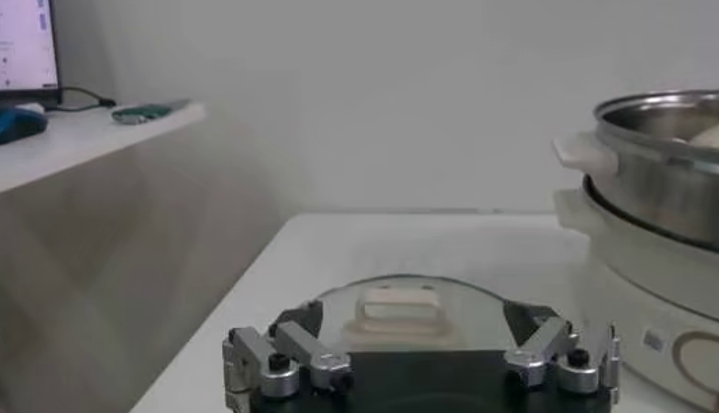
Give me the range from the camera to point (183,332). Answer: 0.999 m
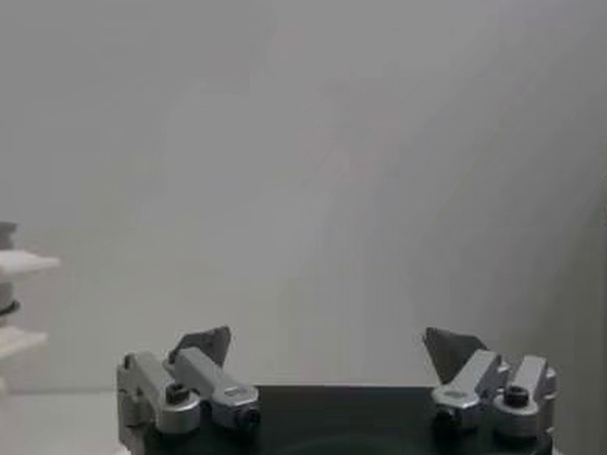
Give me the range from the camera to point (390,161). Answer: 0.749 m
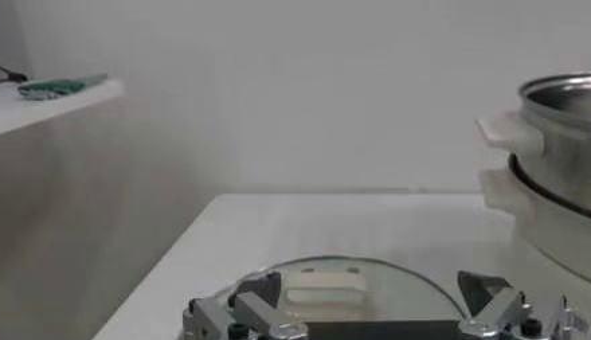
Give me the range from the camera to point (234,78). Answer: 0.733 m
